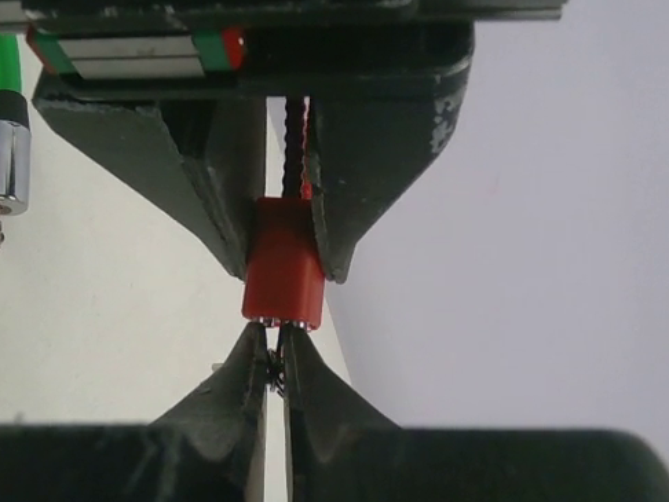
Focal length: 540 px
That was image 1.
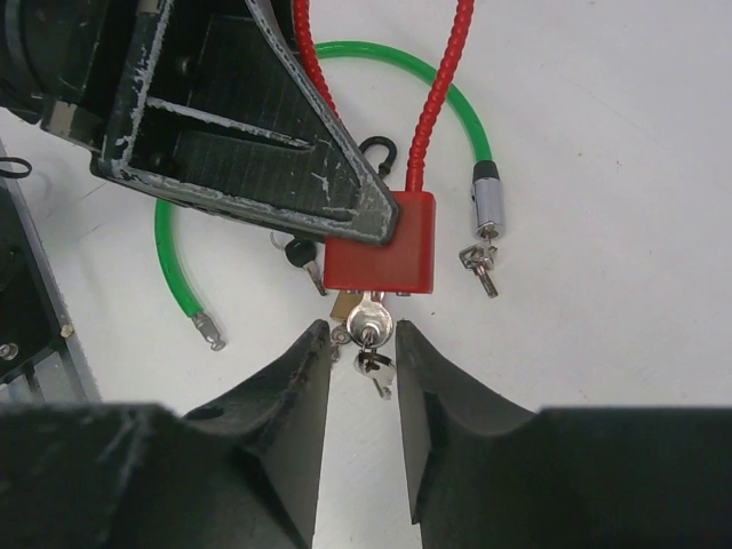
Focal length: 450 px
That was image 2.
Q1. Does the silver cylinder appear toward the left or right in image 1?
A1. left

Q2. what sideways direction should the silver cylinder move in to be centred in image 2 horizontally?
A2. left

